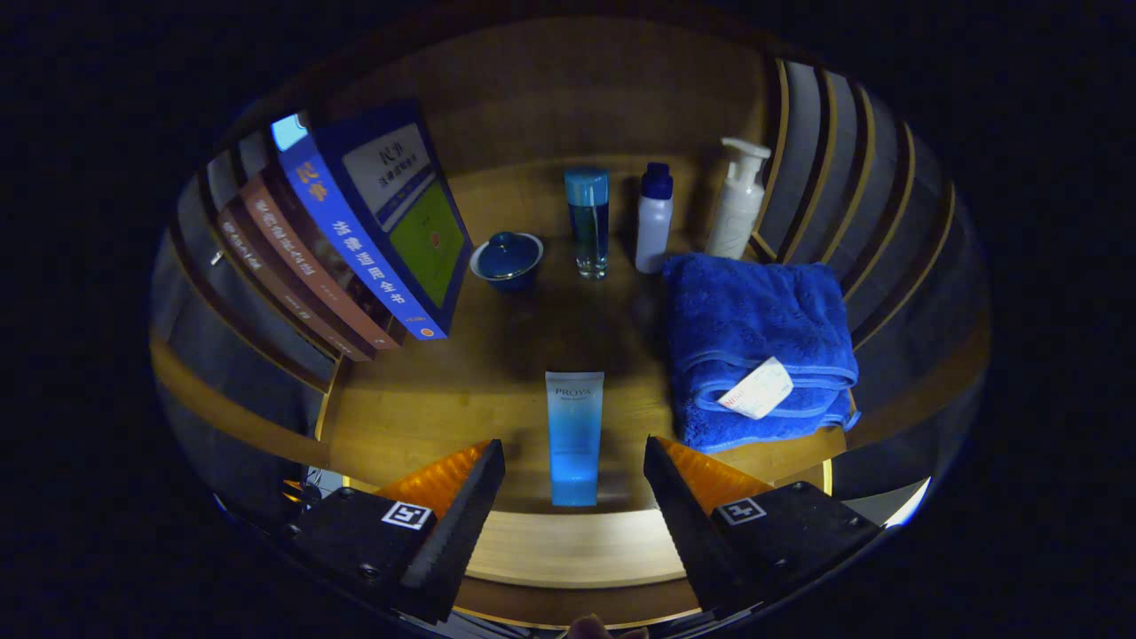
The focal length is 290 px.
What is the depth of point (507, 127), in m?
0.213
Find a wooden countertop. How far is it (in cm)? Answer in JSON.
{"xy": [426, 408], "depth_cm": 24.3}
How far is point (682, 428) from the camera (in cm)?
18.6
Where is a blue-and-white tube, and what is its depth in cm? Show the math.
Position in the image: (574, 439)
Endpoints: (548, 439), (600, 439)
Size in the image = 600 - 548 = 52 px
Actual size: about 4.1 cm
Distance from the camera = focal length * actual size / size in the image = 290 * 4.1 / 52 = 22.9 cm
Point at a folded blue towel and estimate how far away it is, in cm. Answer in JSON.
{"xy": [754, 346], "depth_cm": 16.9}
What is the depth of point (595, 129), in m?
0.223
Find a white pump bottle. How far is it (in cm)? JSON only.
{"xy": [737, 201], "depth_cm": 21.2}
